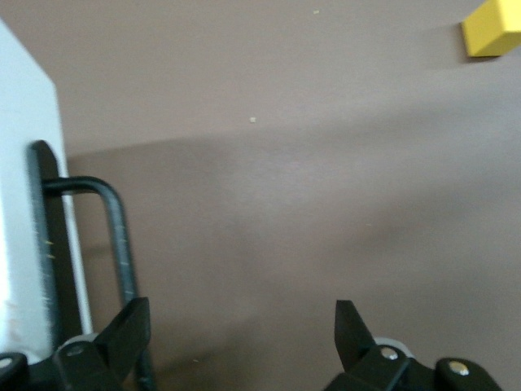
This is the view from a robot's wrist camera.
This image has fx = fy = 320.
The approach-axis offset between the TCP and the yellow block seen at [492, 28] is 0.20 meters.
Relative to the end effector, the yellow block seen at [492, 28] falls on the right.
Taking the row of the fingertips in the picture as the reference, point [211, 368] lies below it.
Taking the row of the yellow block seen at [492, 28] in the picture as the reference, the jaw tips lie below it.
